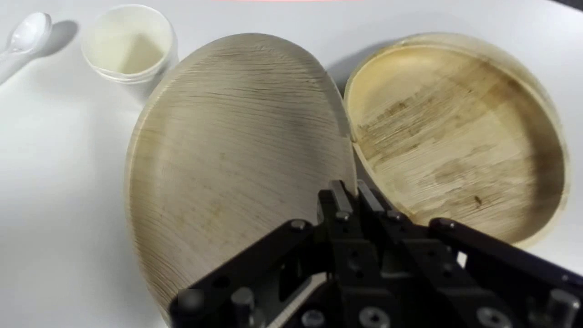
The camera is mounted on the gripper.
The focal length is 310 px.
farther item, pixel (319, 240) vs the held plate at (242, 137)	The held plate at (242, 137)
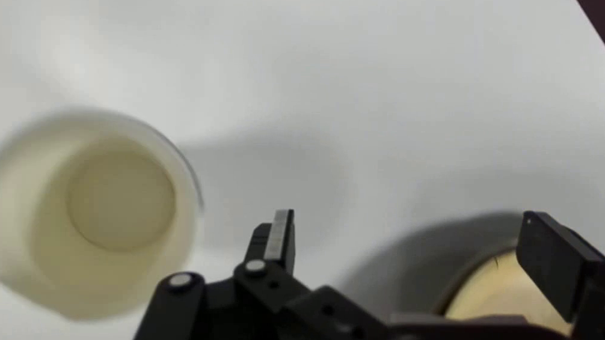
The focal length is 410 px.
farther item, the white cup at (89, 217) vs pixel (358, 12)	Pixel (358, 12)
